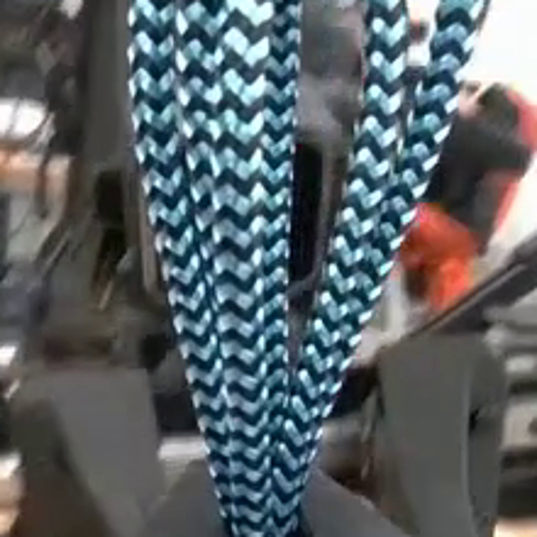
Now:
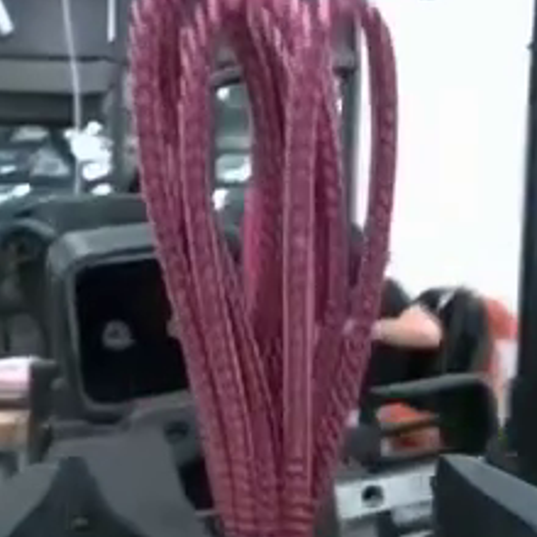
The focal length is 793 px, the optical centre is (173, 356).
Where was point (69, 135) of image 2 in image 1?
out of view
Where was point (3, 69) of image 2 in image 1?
out of view
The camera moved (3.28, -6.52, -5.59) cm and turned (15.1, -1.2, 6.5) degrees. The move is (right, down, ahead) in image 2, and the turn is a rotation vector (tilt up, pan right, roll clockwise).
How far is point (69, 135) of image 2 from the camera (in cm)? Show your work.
In image 1: out of view, so can't triangulate
Estimated depth ≈ 450.4 cm
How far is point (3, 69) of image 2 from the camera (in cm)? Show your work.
In image 1: out of view, so can't triangulate
Estimated depth ≈ 439.1 cm
